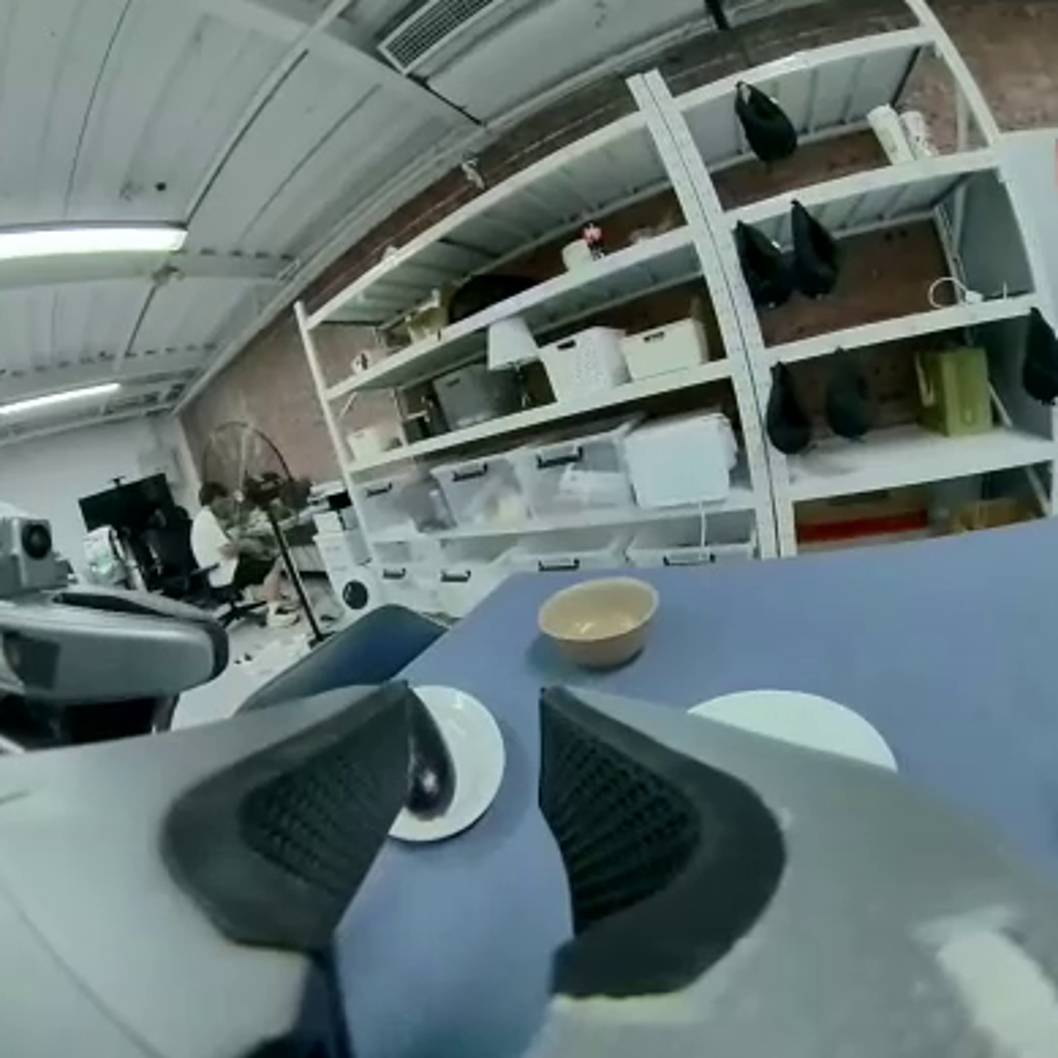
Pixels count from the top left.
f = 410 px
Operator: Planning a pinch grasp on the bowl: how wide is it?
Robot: About 0.112 m
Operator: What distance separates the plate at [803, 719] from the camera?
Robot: About 0.212 m
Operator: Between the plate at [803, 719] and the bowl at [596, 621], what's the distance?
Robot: About 0.232 m
